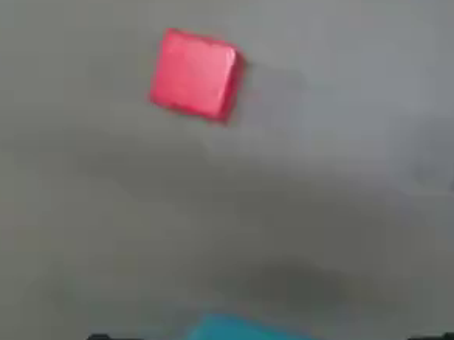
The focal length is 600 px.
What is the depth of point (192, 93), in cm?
39.8
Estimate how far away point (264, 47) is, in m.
0.441
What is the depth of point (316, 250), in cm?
45.2
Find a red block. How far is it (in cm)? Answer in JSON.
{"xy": [199, 70], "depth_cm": 39.8}
